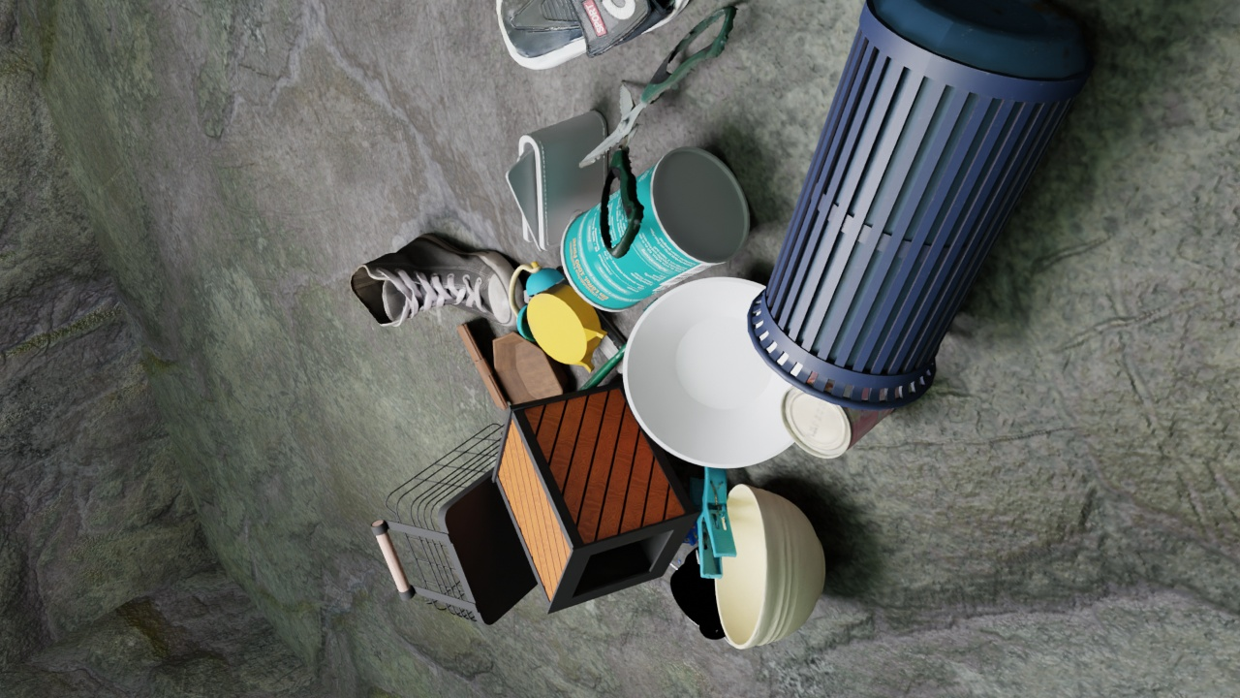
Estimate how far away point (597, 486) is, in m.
0.876
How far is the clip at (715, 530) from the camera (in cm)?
90.3
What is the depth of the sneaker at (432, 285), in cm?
106.4
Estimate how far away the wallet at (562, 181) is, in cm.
82.8
